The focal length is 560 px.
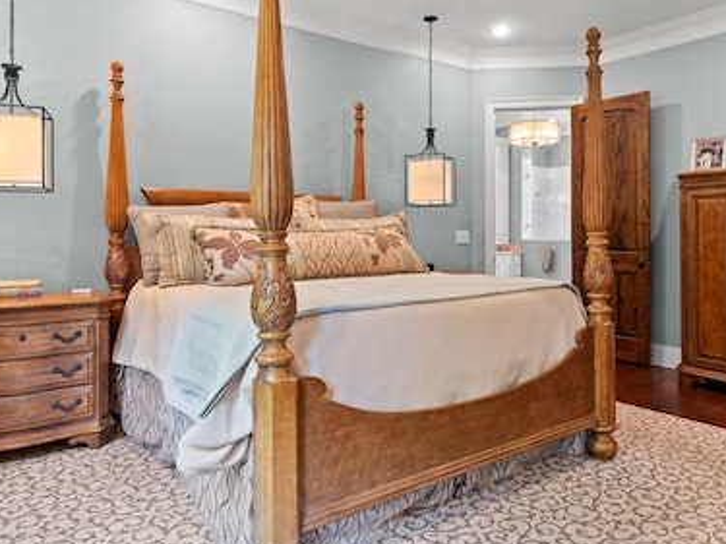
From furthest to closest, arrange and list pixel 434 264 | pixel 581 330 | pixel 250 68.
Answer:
pixel 434 264, pixel 250 68, pixel 581 330

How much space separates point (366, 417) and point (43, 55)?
8.84 ft

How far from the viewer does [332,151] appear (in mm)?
4207

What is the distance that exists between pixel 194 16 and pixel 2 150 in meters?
1.60

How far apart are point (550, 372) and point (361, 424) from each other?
1.01 metres

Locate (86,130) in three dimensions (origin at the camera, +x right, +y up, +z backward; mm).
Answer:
(-1578, 811, -3186)

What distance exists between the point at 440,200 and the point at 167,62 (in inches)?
82.1

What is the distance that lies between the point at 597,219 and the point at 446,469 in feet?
4.48

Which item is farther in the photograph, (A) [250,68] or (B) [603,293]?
(A) [250,68]

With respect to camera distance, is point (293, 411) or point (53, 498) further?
point (53, 498)

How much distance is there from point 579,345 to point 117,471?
7.03 ft

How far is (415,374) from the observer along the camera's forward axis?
197 centimetres

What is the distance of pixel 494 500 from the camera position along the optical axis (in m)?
2.25

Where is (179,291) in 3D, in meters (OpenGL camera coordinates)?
(-0.85, -0.09, -2.61)

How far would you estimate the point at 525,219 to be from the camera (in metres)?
7.53

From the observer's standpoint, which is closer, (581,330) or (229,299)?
(229,299)

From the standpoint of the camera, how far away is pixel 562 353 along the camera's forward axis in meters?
2.50

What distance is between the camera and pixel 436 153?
4.71 m

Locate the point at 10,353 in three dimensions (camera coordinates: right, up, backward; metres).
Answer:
(-1.57, -0.36, -2.54)

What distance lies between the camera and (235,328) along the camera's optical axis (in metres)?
1.85

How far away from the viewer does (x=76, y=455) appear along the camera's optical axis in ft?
8.91

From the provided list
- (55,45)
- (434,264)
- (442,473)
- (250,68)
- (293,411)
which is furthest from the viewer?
(434,264)

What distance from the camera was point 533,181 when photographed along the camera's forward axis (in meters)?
7.46
